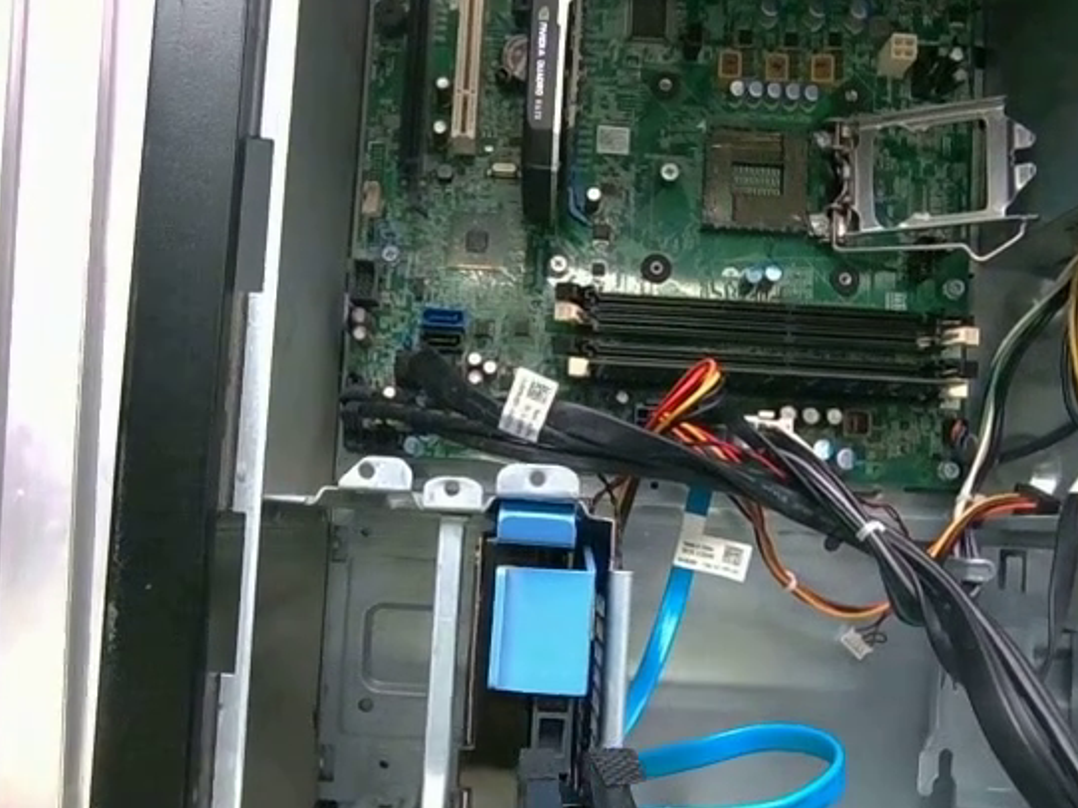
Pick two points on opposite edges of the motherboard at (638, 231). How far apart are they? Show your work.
Physical span ≈ 23.3 cm
Endpoints: (356, 221), (956, 243)
Span in the image = √((956 − 356)² + (243 − 221)²) = 600 px
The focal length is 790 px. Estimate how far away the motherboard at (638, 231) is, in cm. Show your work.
Depth = focal length × physical span ÷ span in the image = 790 × 23.3 ÷ 600 = 30.7 cm
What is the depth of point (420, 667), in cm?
31.9
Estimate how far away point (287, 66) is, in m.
0.163
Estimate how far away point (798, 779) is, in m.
0.318
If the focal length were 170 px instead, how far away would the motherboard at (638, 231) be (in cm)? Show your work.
Depth = focal length × physical span ÷ span in the image = 170 × 23.3 ÷ 600 = 6.6 cm
